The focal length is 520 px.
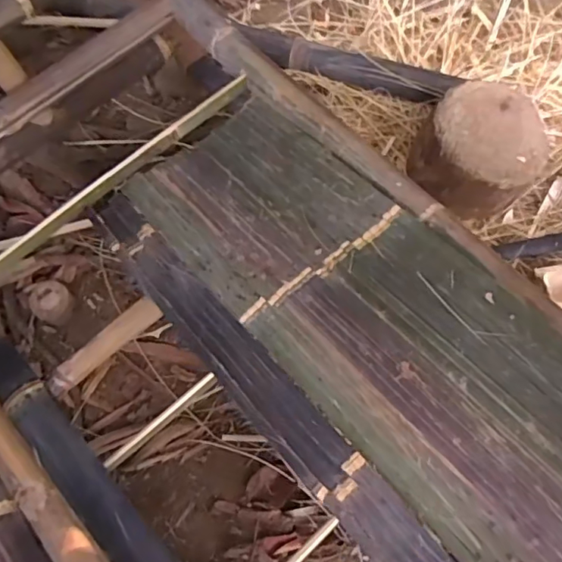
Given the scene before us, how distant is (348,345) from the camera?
2.282 ft

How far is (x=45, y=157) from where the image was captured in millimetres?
1241

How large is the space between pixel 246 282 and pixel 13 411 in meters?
0.36

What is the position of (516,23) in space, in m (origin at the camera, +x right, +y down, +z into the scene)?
(0.580, -0.623, 1.261)

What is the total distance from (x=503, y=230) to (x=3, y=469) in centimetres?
103.6

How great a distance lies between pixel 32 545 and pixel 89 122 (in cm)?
109.5

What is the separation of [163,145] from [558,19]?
99.3cm

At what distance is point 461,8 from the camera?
1.29 meters

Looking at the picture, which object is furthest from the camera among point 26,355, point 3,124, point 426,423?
point 26,355

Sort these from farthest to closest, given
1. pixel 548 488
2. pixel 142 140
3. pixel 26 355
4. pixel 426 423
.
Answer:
pixel 142 140 > pixel 26 355 > pixel 426 423 > pixel 548 488

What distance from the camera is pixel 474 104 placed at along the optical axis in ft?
3.39

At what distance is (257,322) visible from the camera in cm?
73.9

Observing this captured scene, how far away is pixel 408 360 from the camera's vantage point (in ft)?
2.15

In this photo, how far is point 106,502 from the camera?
648mm

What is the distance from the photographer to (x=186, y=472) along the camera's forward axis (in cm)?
102.1

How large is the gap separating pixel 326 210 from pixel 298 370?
254 millimetres

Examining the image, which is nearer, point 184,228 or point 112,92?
point 184,228

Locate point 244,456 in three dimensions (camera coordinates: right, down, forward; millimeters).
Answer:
(-68, 349, 1019)

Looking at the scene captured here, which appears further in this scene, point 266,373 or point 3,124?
point 3,124

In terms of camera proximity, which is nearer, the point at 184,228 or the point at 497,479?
the point at 497,479

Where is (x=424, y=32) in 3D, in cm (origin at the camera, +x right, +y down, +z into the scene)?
(37.0, -62.4, 132.8)

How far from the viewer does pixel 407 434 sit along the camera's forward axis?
622 millimetres

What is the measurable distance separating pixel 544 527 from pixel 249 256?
1.715 feet
